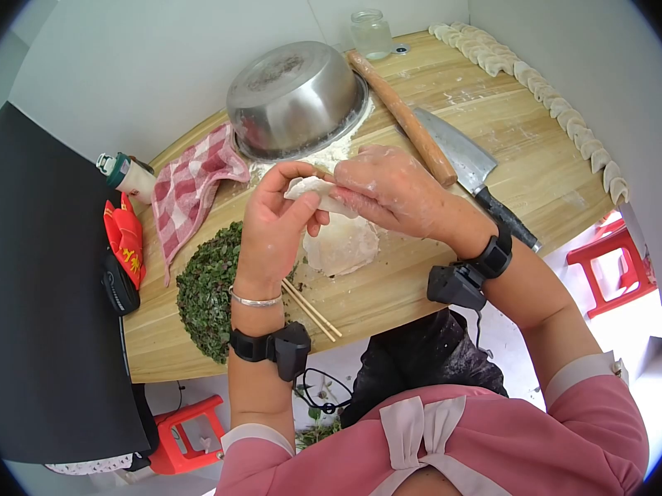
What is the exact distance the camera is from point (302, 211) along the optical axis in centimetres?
22.1

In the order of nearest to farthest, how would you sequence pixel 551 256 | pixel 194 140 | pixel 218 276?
pixel 218 276, pixel 194 140, pixel 551 256

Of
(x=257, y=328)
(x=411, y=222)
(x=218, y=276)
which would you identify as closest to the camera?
(x=411, y=222)

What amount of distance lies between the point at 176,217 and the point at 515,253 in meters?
0.576

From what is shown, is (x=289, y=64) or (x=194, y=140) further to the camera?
(x=194, y=140)

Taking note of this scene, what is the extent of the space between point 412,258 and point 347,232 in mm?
97

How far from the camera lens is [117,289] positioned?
41.7cm

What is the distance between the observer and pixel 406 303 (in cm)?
31.0

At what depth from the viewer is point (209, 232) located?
0.442m

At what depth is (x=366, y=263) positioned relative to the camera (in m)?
0.336

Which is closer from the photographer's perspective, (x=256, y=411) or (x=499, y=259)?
(x=499, y=259)

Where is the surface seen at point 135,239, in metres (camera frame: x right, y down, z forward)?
(-0.413, -0.018, 0.421)

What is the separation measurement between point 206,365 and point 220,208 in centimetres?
28.8

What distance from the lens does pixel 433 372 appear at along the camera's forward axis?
390 millimetres

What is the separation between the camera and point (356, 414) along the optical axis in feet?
1.382

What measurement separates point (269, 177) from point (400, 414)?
0.307 metres

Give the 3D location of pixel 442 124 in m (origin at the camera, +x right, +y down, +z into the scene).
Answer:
(0.186, -0.206, 0.361)

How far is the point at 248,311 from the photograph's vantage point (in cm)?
25.9

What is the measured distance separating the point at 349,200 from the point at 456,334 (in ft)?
1.146

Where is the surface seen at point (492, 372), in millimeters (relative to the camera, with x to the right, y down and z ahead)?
(313, 240, 377)

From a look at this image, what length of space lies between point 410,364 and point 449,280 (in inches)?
10.39

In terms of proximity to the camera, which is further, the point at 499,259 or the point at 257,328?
the point at 257,328

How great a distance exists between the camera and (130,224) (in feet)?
1.370
